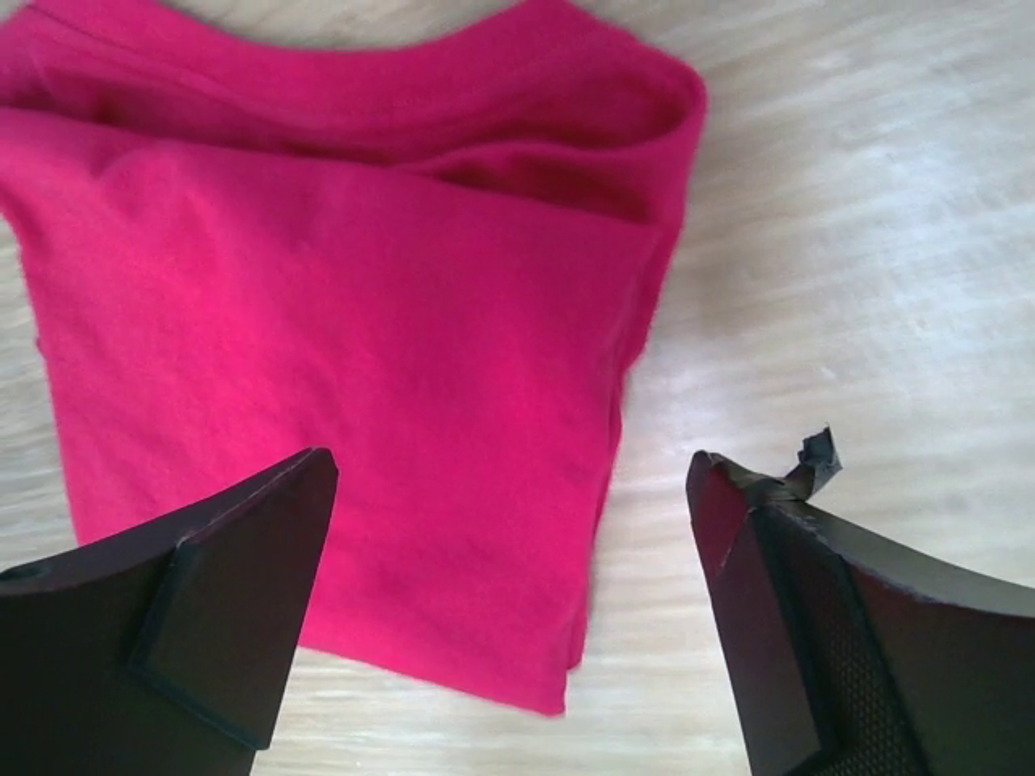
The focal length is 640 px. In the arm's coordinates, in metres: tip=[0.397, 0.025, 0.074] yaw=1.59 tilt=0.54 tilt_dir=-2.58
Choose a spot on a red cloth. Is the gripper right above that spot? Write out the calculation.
Red cloth: at (385, 257)
Going straight down, the gripper lands at: (557, 388)
Gap right in the picture ~ -0.050 m
Gap up in the picture ~ 0.037 m
Picture right, in the arm's axes = (cos(yaw), sin(yaw)) = (cos(1.59), sin(1.59)) = (-0.019, 1.000)
Picture up, in the arm's axes = (-sin(yaw), cos(yaw)) = (-1.000, -0.019)
Move = gap right * picture right + gap up * picture up = -0.050 * (-0.019, 1.000) + 0.037 * (-1.000, -0.019) = (-0.036, -0.051) m
Goal = tip + move = (0.397, 0.025) + (-0.036, -0.051) = (0.361, -0.026) m
Distance to move = sqrt((-0.036)**2 + (-0.051)**2) = 0.062 m
Lined up (within 0.02 m)? 0.062 >= 0.02, so no
